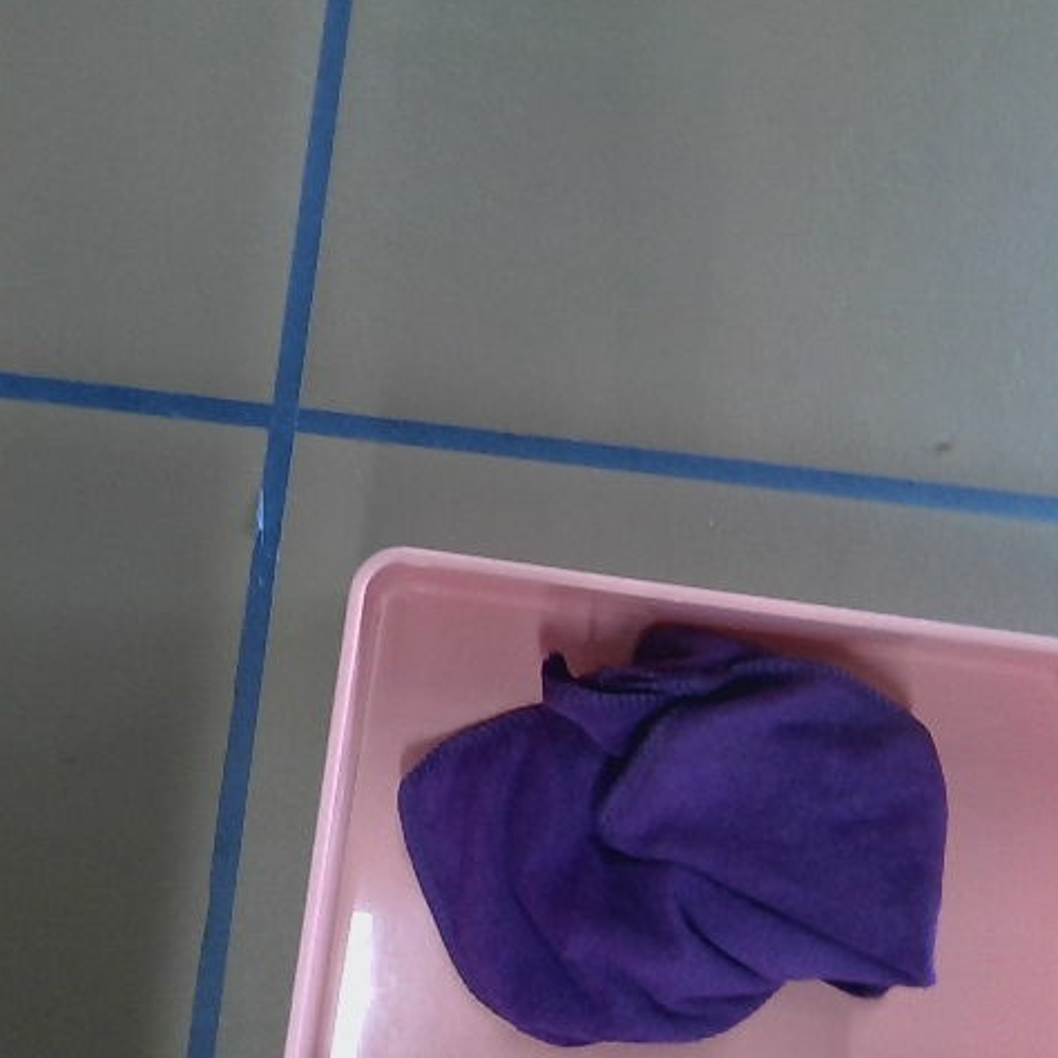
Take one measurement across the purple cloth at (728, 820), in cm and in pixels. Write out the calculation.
True size ≈ 18.7 cm
Opposite edges: (425, 892), (940, 771)
Apparent size = √((940 − 425)² + (892 − 771)²) = 529 px
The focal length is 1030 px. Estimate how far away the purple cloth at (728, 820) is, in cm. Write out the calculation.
Depth = focal length × true size ÷ apparent size = 1030 × 18.7 ÷ 529 = 36.4 cm
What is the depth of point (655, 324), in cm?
40.8
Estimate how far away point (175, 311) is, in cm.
40.2
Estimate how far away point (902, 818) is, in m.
0.352
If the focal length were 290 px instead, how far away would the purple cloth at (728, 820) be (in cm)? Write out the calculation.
Depth = focal length × true size ÷ apparent size = 290 × 18.7 ÷ 529 = 10.3 cm
